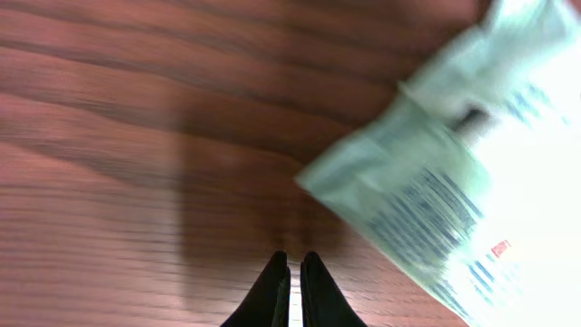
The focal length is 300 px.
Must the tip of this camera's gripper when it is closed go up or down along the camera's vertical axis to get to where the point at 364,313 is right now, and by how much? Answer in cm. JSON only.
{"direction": "down", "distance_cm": 2.0}

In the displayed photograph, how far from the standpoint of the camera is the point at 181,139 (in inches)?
3.76

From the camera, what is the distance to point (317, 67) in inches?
3.72

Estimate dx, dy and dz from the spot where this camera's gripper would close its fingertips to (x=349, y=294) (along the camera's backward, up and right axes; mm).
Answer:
(-9, -13, 21)

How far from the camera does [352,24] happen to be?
93mm

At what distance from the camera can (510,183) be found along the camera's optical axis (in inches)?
3.54

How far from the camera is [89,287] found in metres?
0.100

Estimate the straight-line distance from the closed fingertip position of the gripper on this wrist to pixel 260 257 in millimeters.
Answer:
12

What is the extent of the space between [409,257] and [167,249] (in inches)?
3.12

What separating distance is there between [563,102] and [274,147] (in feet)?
0.300

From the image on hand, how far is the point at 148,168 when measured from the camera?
0.096m

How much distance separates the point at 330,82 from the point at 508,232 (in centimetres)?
7.4

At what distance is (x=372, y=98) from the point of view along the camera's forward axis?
0.096 meters

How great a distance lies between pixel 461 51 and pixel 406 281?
3.09 inches

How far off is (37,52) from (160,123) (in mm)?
43

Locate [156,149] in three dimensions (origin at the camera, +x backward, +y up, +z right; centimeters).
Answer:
(-9.6, 0.5, -4.4)

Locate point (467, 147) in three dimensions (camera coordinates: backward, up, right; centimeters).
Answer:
(-8.7, 0.5, 5.2)

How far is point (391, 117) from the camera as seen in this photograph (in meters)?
0.090

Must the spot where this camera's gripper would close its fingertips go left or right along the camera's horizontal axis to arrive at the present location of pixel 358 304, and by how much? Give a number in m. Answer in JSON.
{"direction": "right", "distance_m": 0.024}

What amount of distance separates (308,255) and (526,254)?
0.072 metres

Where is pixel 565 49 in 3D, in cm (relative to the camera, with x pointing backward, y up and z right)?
(-9.2, 3.6, 8.6)

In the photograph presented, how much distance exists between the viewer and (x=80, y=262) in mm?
99
